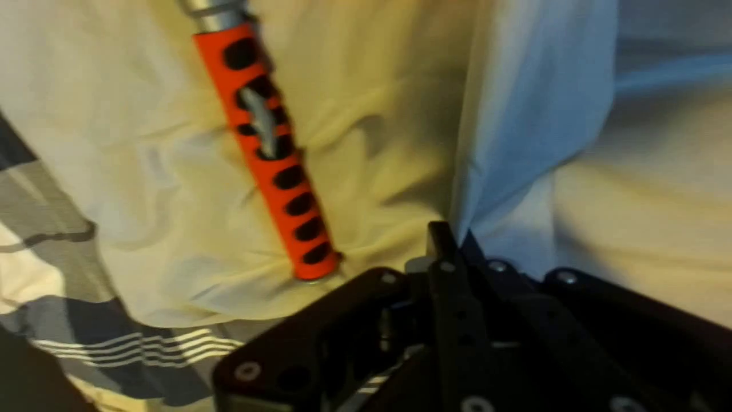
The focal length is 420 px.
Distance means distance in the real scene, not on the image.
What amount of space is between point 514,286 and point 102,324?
49.9 centimetres

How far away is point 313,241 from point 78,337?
381 mm

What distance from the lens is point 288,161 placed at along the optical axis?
0.267 metres

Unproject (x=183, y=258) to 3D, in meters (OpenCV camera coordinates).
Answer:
(-0.168, 0.047, 0.380)

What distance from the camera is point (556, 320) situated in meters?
0.095

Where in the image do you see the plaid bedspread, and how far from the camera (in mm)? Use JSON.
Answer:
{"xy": [86, 320], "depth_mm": 472}

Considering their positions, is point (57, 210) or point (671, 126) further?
point (57, 210)

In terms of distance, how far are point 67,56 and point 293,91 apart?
17.8cm

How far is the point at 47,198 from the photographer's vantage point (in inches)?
15.57

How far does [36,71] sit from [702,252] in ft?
1.445

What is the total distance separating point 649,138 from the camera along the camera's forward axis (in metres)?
0.190

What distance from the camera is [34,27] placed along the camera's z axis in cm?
29.3

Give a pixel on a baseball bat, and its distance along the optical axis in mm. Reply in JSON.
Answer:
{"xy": [274, 172], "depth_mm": 265}

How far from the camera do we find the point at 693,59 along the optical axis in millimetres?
170

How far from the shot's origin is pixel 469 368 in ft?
0.256

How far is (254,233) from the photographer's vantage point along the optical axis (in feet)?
1.093

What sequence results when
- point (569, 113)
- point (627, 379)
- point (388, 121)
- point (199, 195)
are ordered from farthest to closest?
point (199, 195) > point (388, 121) > point (569, 113) > point (627, 379)

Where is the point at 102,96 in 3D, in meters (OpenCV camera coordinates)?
(-0.195, -0.081, 0.307)

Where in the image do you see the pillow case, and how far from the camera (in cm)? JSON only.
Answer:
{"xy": [366, 172], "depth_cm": 26.5}
